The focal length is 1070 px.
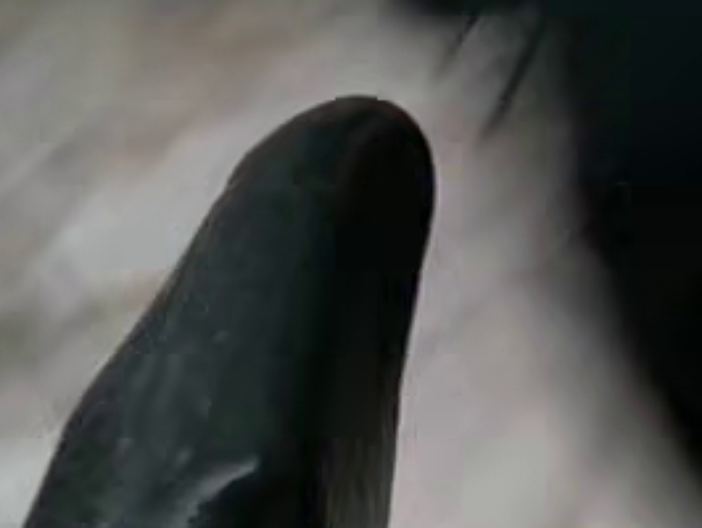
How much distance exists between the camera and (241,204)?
74 millimetres

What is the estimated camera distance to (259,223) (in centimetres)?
7.1

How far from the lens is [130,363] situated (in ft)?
0.23

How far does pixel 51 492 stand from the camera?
74 millimetres

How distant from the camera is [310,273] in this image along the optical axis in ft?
0.22

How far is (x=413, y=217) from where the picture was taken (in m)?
0.09

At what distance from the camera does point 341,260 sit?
0.07m
